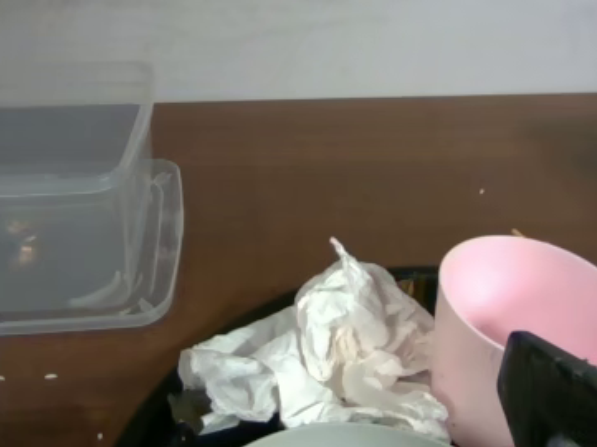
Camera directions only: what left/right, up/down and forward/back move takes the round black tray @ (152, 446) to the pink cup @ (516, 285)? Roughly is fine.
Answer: 18 centimetres to the right, 7 centimetres up and 1 centimetre forward
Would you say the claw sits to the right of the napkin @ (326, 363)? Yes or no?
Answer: no
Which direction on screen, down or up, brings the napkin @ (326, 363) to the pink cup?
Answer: up
